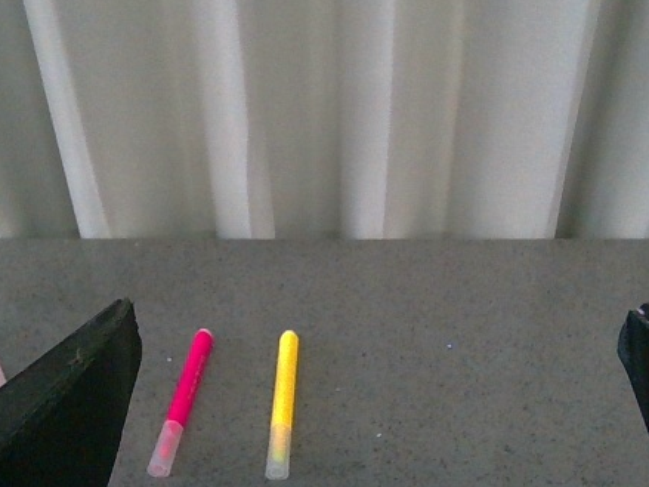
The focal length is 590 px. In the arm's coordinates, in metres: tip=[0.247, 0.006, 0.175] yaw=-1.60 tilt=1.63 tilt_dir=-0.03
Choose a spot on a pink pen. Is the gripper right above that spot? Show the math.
Pink pen: at (163, 458)
Where the gripper would land: below the image
Gap right in the image ≈ -0.127 m
Gap up in the image ≈ 0.195 m
Image right, in the arm's axes = (cos(yaw), sin(yaw)) = (cos(-1.60), sin(-1.60)) = (-0.029, -1.000)
Image up, in the arm's axes = (-sin(yaw), cos(yaw)) = (1.000, -0.029)
Move = gap right · image right + gap up · image up = -0.127 · (-0.029, -1.000) + 0.195 · (1.000, -0.029) = (0.199, 0.121) m
Goal = tip + move = (0.247, 0.006) + (0.199, 0.121) = (0.446, 0.127) m
Distance to move = √(0.199² + 0.121²) = 0.233 m
Lined up (within 0.02 m)? 0.233 ≥ 0.02, so no
